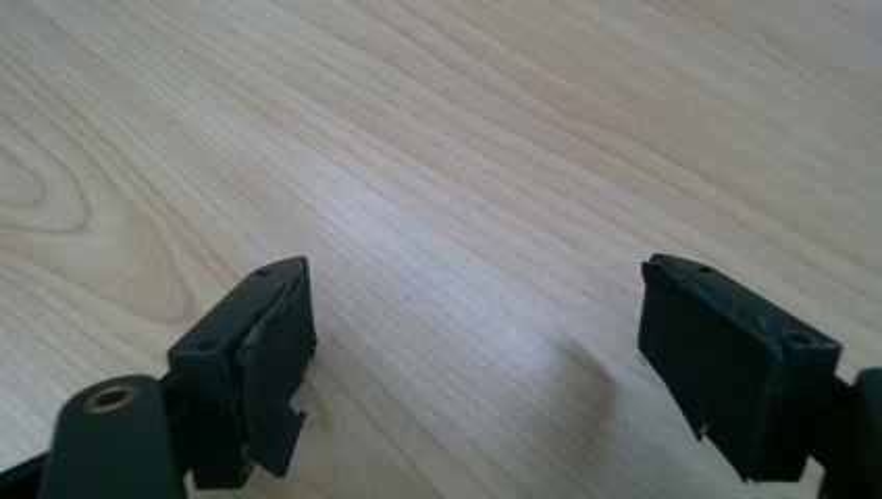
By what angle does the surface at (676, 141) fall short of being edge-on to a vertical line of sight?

about 90 degrees

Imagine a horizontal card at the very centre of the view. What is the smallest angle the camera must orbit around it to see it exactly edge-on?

about 61 degrees

